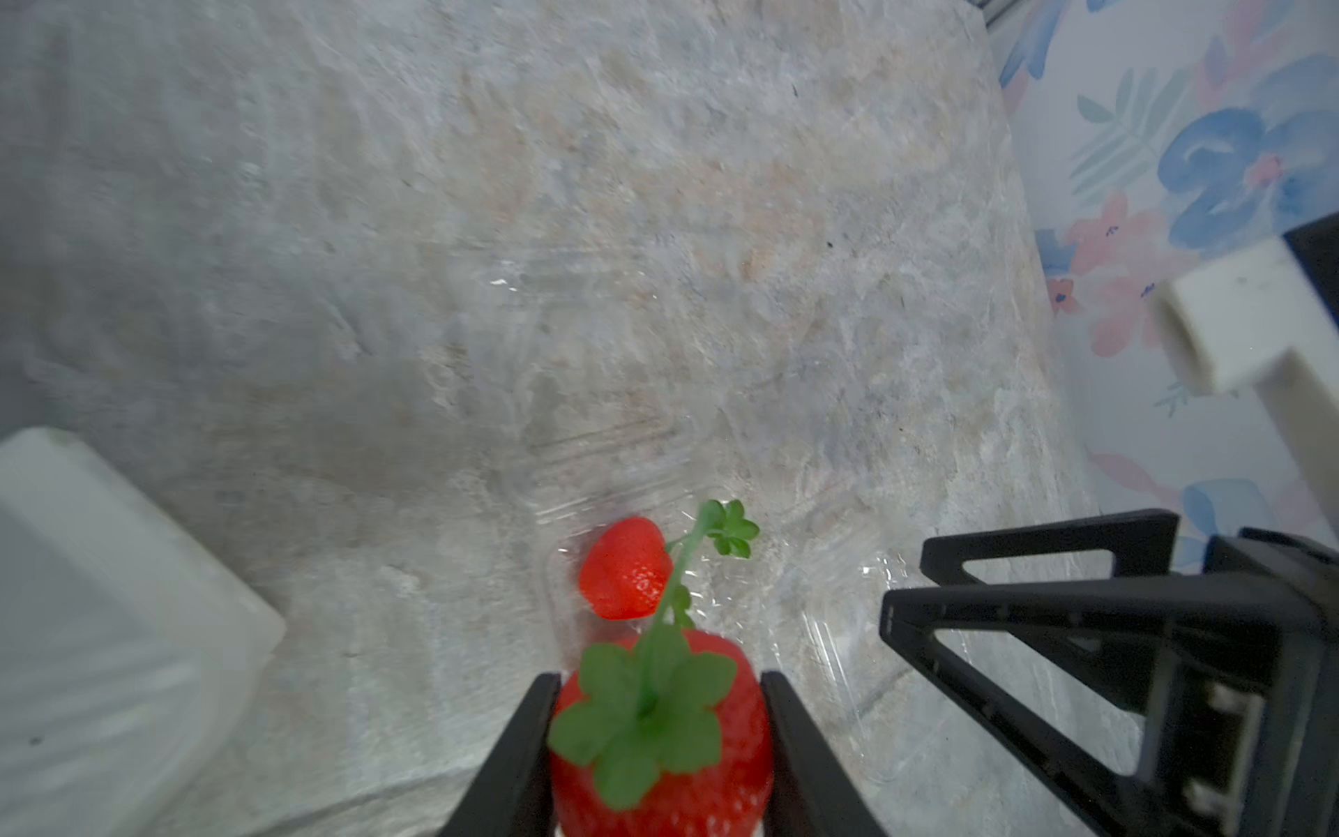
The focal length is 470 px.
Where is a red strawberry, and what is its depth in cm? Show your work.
Position in the image: (625, 573)
Endpoints: (589, 553), (665, 585)
Size in pixels = √((665 - 589)² + (585 - 553)²) = 82 px
True size ≈ 3.4 cm
Distance from the camera = focal length · true size / size in pixels = 470 · 3.4 / 82 = 19.5 cm
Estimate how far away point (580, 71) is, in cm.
25.0
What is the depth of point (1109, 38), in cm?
44.5
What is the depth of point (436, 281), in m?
0.201
